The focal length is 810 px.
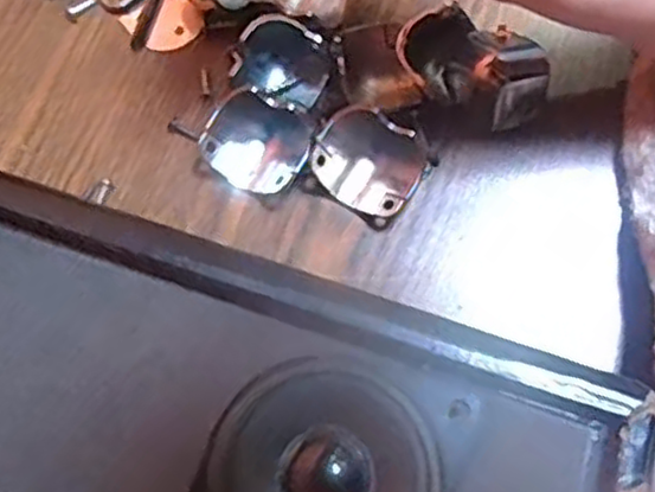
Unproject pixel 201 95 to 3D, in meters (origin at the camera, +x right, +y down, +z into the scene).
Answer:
(-0.046, -0.055, 0.296)

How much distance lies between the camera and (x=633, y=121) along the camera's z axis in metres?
0.274

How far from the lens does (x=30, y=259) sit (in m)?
0.195

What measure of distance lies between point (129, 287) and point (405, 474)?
0.248ft

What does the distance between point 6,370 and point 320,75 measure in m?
0.152

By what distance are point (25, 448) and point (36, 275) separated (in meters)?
0.038

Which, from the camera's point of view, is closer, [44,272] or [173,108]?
[44,272]

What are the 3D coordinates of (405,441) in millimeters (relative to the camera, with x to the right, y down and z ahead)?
(17, 43, 183)

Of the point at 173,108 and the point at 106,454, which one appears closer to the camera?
the point at 106,454

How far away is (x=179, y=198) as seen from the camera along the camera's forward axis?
0.950 feet

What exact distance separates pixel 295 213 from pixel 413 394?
114 mm

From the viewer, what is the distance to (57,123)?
0.297m

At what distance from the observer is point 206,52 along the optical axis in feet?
0.984

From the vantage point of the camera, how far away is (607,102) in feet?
0.943

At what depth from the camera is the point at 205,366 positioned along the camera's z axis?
18.9cm

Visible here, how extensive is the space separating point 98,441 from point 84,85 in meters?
0.157

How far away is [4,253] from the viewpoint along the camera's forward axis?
0.197 m

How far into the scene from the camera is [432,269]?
282 millimetres

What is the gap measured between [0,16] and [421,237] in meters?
0.180

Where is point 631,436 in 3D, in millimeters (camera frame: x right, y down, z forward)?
(64, 39, 171)
